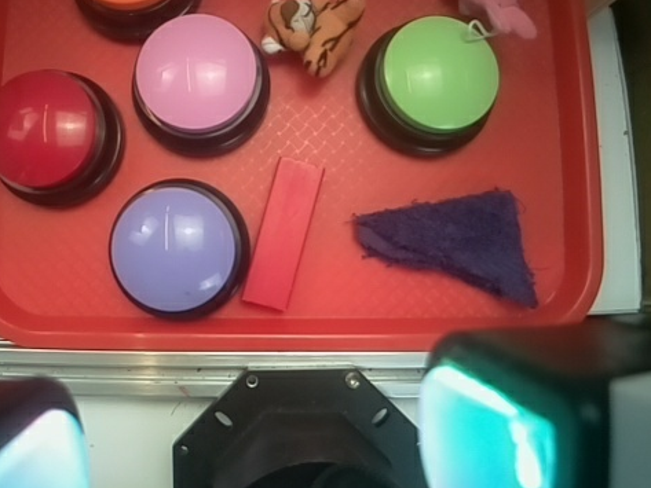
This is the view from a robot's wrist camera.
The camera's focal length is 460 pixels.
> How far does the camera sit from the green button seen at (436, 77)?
27.4 cm
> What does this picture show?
A red tray holds several colourful round buttons, a red block, a dark piece of cloth and small plush toys, with parts of a gripper at the bottom edge.
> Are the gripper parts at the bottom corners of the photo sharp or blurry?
Blurry
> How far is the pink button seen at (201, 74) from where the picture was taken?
26.2 cm
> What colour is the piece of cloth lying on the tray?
Dark purple-blue
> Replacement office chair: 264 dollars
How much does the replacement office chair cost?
264 dollars
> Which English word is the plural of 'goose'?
Geese
